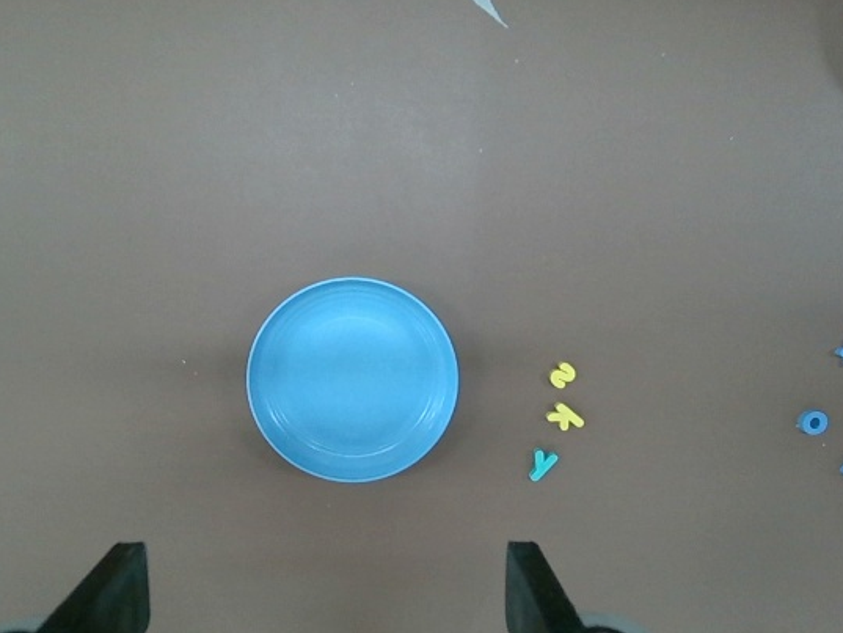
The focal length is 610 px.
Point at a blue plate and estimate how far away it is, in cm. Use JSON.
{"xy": [353, 380], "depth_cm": 58.9}
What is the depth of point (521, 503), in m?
0.618
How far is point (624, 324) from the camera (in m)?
0.590
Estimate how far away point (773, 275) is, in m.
0.585
